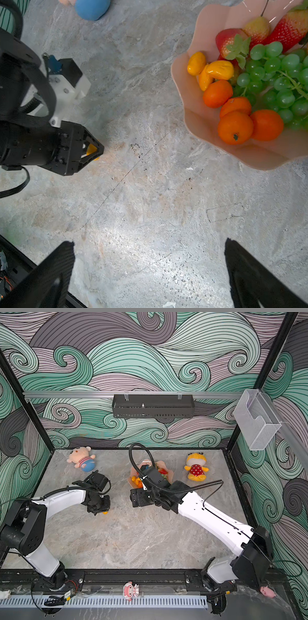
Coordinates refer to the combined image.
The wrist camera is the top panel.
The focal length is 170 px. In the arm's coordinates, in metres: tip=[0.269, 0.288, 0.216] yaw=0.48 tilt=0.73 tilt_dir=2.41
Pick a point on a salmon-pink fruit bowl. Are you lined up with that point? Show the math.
Salmon-pink fruit bowl: pixel (267, 159)
Spot straight below the gripper: (182, 209)
Gap right in the image: about 0.113 m
Gap up in the image: about 0.065 m
Image right, in the arm's axes = (cos(yaw), sin(yaw)) = (cos(0.48), sin(0.48)) = (0.887, 0.462)
Image up, in the arm's axes = (-sin(yaw), cos(yaw)) = (-0.462, 0.887)
Move = gap right * image right + gap up * image up = 0.113 * (0.887, 0.462) + 0.065 * (-0.462, 0.887) = (0.070, 0.110) m
Target = tip + move = (0.269, 0.288) + (0.070, 0.110) = (0.339, 0.398) m
Distance to move = sqrt(0.070^2 + 0.110^2) = 0.130 m
Lined up (within 0.02 m)? 0.130 >= 0.02, so no
